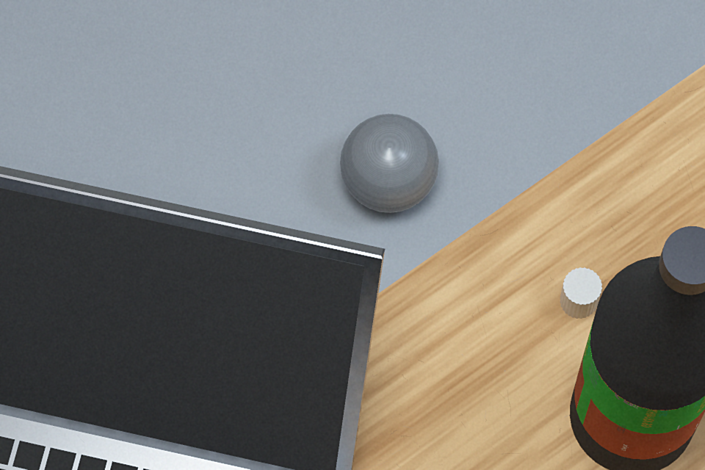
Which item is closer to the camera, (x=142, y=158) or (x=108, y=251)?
(x=108, y=251)

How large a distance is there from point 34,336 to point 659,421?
361 millimetres

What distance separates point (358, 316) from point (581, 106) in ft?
0.889

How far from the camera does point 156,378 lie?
1.445 metres

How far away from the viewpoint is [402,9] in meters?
1.594

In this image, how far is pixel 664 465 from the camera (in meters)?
1.488

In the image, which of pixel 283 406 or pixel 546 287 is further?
pixel 546 287

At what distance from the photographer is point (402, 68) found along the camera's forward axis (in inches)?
62.24

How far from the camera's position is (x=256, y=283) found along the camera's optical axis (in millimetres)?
1374

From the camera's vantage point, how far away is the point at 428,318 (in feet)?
5.009

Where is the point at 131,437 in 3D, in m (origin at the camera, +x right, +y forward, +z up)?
(-0.131, 1.487, -0.120)

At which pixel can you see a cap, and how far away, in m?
[580,293], 1.501 m

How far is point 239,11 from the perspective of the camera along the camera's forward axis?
1.594 m

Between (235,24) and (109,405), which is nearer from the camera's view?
(109,405)

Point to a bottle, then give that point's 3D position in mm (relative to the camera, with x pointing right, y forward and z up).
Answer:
(645, 360), at (153, 1304, -66)

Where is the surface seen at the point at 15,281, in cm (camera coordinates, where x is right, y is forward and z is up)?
(-19.0, 141.4, -2.6)

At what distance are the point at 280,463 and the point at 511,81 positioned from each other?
290mm

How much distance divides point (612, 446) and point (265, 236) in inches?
9.86

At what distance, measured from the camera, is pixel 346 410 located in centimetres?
143.1
